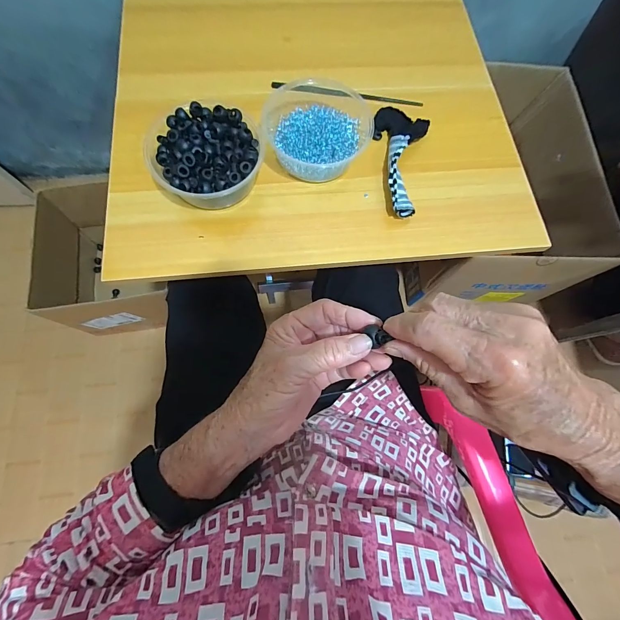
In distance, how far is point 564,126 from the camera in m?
0.779

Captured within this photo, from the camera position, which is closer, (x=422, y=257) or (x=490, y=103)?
(x=422, y=257)

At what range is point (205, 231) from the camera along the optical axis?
16.55 inches

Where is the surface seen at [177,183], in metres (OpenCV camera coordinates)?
(-0.162, -0.155, 0.385)

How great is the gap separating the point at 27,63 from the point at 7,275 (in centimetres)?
51.1

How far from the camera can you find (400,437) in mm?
383

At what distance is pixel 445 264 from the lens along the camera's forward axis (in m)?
0.706

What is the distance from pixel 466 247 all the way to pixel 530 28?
0.726 metres

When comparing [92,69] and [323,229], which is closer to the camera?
[323,229]

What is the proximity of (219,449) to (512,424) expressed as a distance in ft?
0.639

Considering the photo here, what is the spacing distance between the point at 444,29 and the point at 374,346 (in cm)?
67.4

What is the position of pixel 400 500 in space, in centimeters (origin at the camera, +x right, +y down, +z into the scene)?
(7.4, 15.5, 25.6)

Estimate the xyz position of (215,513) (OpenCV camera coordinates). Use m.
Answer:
(-0.077, 0.165, 0.254)

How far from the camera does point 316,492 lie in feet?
0.863

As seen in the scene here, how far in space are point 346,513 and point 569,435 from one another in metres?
0.153

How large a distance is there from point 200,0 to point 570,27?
0.853 m

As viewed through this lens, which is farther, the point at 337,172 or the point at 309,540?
the point at 337,172

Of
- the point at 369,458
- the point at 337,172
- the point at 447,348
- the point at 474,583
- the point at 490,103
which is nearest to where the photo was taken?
the point at 447,348

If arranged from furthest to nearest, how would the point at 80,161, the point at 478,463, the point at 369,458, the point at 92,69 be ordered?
the point at 80,161 → the point at 92,69 → the point at 478,463 → the point at 369,458

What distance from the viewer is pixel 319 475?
0.894 ft

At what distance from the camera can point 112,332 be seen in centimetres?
84.0

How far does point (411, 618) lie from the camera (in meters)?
0.184

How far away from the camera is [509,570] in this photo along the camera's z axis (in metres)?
0.329
